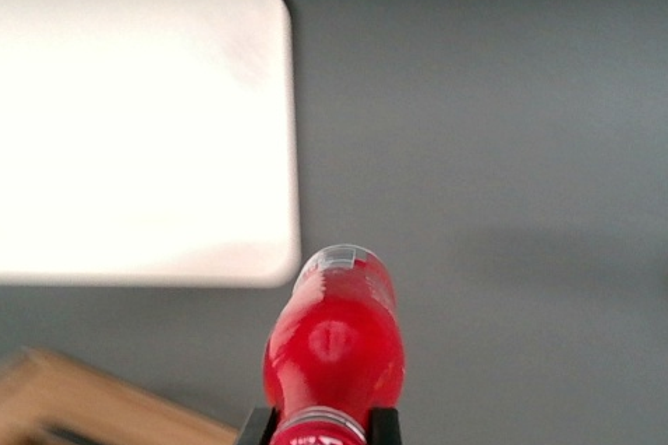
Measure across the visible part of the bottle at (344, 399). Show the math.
True size ≈ 4.2 cm
Edges: (267, 397), (397, 401)
Apparent size = √((397 − 267)² + (401 − 397)²) = 130 px
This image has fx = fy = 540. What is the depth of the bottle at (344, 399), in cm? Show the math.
Distance = focal length × true size ÷ apparent size = 540 × 4.2 ÷ 130 = 17.4 cm
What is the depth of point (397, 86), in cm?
45.0
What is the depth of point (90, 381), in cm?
54.7
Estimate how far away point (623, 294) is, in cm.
49.4
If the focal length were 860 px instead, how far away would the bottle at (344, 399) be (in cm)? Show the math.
Distance = focal length × true size ÷ apparent size = 860 × 4.2 ÷ 130 = 27.8 cm
